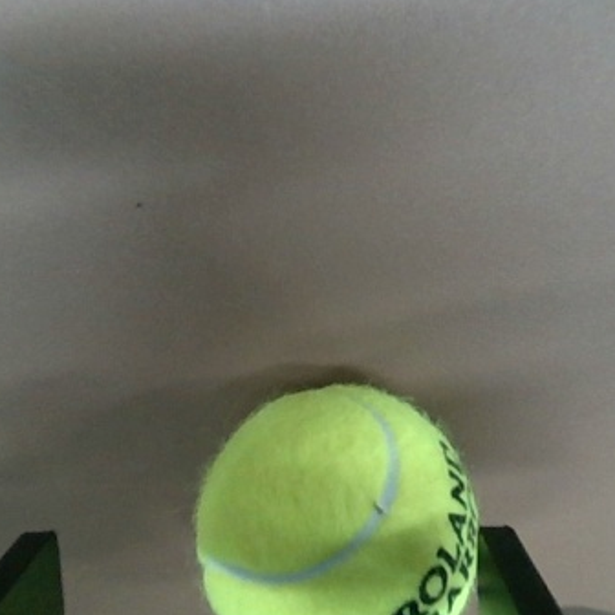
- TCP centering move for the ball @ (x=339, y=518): 1.5 cm to the right, 1.2 cm up
